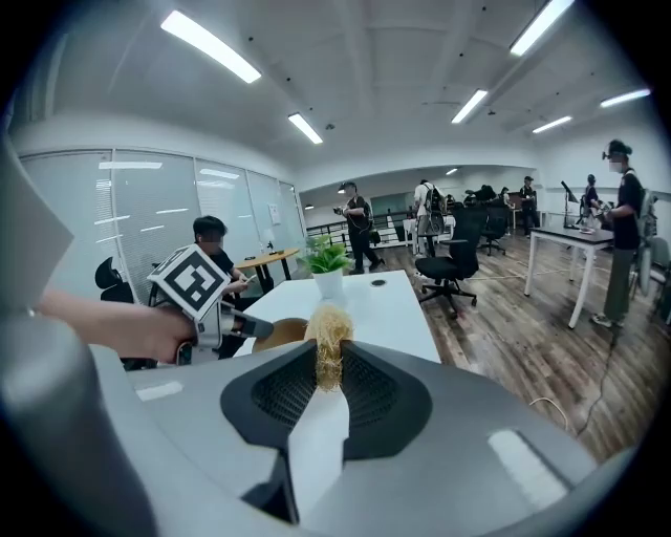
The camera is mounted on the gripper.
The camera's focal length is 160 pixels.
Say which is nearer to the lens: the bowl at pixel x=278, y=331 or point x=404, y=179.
the bowl at pixel x=278, y=331
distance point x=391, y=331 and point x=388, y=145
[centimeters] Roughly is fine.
428 cm
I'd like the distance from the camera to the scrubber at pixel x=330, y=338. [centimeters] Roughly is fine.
10 cm
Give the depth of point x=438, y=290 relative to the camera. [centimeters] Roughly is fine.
149 cm
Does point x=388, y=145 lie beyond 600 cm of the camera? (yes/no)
no
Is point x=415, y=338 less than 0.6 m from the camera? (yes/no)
yes
